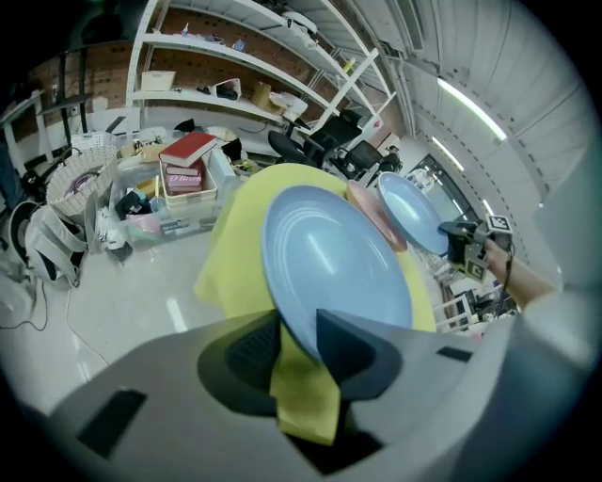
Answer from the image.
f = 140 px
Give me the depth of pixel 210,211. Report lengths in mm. around 713 millimeters
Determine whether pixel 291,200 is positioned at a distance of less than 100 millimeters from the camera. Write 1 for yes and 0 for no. 0
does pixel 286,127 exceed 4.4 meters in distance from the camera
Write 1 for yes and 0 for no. 0
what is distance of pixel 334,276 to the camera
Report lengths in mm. around 162 millimeters
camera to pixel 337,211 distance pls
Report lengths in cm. around 19.0 centimeters
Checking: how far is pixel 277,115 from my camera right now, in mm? around 1203 millimeters
